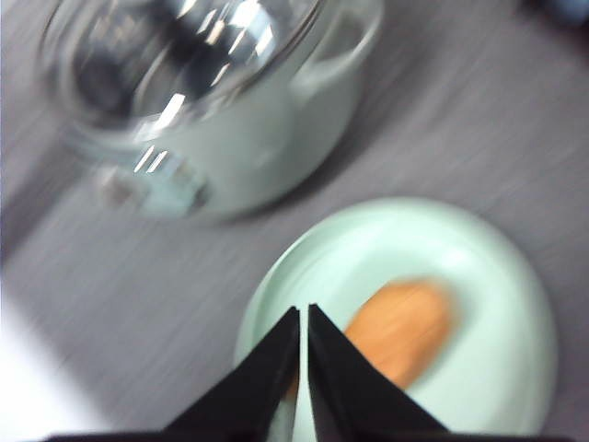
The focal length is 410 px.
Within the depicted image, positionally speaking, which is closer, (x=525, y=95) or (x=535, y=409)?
(x=535, y=409)

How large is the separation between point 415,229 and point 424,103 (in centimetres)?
13.5

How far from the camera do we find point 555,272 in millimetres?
296

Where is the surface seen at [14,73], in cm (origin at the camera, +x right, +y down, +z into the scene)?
(-40.9, -20.8, 59.0)

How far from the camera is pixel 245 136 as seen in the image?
0.282m

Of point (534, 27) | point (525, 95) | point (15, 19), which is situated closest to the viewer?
point (525, 95)

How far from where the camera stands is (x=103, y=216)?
1.403ft

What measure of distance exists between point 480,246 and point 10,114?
23.22 inches

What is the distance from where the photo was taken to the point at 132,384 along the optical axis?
0.339 meters

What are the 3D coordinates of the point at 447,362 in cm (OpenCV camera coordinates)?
(9.9, 9.7, 28.6)

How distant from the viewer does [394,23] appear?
439 mm

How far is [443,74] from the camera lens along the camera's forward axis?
1.295 feet

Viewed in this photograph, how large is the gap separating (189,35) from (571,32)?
35.5 centimetres

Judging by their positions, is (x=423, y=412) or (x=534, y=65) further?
(x=534, y=65)

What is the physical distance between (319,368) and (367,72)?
38.1 centimetres

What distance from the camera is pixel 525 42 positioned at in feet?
1.258

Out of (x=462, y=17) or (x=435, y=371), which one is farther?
(x=462, y=17)

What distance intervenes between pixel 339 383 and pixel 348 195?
0.957ft

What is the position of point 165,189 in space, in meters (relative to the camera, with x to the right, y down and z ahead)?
(-0.100, -0.022, 0.304)

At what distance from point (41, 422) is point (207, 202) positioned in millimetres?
231

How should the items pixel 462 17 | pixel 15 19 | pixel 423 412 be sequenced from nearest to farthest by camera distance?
pixel 423 412
pixel 462 17
pixel 15 19

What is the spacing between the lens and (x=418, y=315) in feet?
0.827

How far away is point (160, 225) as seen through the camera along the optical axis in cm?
40.4
